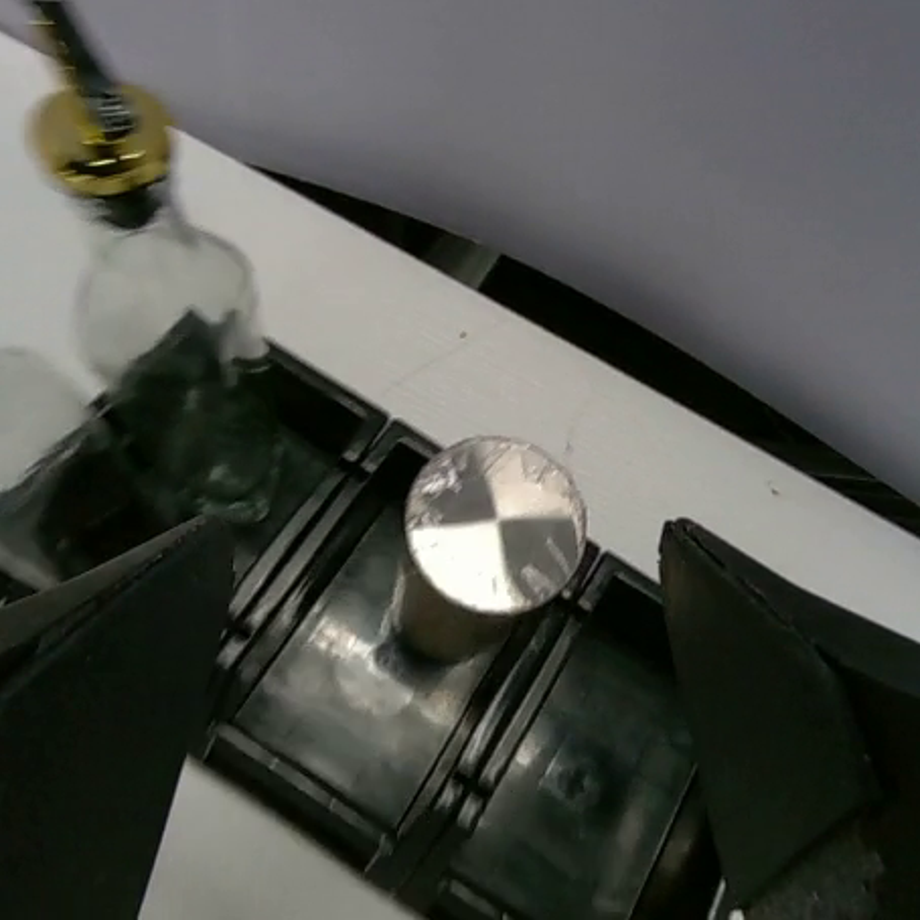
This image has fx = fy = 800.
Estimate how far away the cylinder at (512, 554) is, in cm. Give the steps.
True span ≈ 6.5 cm
Endpoints: (404, 540), (578, 564)
Span in pixels = √((578 − 404)² + (564 − 540)²) = 176 px
Depth = focal length × true span / span in pixels = 800 × 6.5 / 176 = 29.5 cm
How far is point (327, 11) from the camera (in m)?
0.442
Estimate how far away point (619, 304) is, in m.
0.538
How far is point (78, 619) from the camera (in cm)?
9.3
